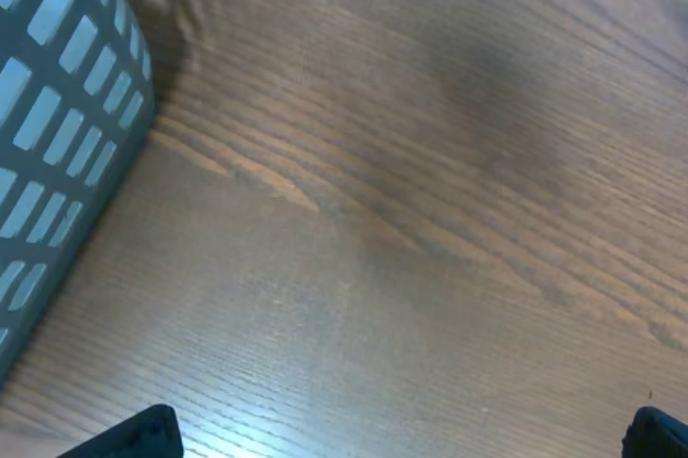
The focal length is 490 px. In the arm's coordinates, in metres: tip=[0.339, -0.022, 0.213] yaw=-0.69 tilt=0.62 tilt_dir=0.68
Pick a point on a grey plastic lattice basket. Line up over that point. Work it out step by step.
Grey plastic lattice basket: at (34, 90)
Spot straight below the gripper: (345, 365)
Gap right in the image ≈ -0.133 m
Gap up in the image ≈ 0.114 m
Image right, in the arm's axes = (cos(yaw), sin(yaw)) = (cos(-0.69), sin(-0.69)) = (0.771, -0.637)
Image up, in the arm's axes = (-sin(yaw), cos(yaw)) = (0.637, 0.771)
Move = gap right × image right + gap up × image up = -0.133 × (0.771, -0.637) + 0.114 × (0.637, 0.771) = (-0.030, 0.173) m
Goal = tip + move = (0.339, -0.022) + (-0.030, 0.173) = (0.309, 0.151) m
Distance to move = √((-0.030)² + 0.173²) = 0.176 m
Already lined up (within 0.02 m)? 0.176 ≥ 0.02, so no
